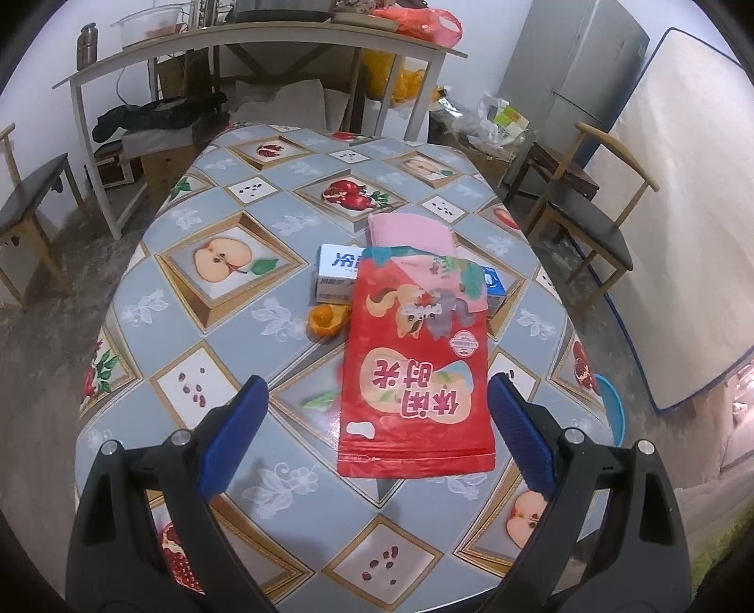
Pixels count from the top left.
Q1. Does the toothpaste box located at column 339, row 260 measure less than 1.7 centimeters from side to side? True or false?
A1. false

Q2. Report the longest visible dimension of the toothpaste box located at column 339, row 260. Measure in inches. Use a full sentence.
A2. Tip to tip, the toothpaste box located at column 339, row 260 measures about 2.3 inches.

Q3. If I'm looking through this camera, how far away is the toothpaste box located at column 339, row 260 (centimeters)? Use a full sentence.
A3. Along the camera's viewing axis, the toothpaste box located at column 339, row 260 is 27.2 centimeters out.

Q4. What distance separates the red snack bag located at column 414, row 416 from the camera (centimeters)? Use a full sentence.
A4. The red snack bag located at column 414, row 416 lies at roughly 22.9 centimeters from the camera.

